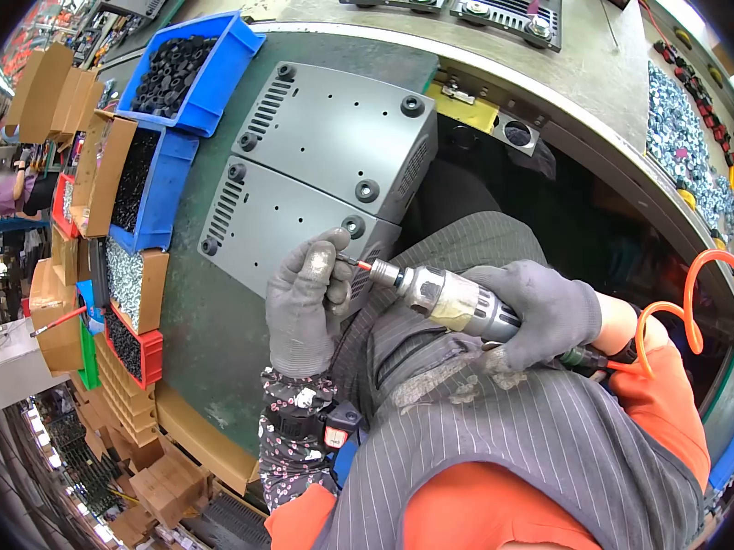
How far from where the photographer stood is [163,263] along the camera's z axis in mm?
399

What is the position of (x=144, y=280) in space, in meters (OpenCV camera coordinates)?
(-0.374, 0.006, 0.367)

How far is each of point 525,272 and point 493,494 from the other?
17.3 cm

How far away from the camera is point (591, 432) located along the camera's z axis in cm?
13.9

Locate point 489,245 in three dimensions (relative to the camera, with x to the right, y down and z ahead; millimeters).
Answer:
(192, -48, 413)

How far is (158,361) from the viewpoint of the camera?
1.474ft

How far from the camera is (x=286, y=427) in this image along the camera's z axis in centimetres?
25.2

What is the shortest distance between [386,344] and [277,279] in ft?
0.702

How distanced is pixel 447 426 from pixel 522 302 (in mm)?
112

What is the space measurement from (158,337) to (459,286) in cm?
53.9

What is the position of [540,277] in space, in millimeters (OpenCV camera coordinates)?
(138, 1, 194)

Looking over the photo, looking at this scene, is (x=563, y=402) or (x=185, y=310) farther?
(x=185, y=310)

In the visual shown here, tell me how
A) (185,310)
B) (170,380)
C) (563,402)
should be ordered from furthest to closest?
(170,380), (185,310), (563,402)

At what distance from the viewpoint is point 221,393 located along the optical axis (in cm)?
41.2

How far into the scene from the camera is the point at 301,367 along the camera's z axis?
22.7 centimetres

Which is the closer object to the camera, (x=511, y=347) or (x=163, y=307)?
(x=511, y=347)

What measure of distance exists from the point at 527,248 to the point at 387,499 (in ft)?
1.394

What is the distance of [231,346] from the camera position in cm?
38.4

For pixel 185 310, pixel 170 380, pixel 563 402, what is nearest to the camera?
pixel 563 402

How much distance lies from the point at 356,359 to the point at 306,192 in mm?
291

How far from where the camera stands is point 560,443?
149 mm

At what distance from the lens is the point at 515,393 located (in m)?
0.218
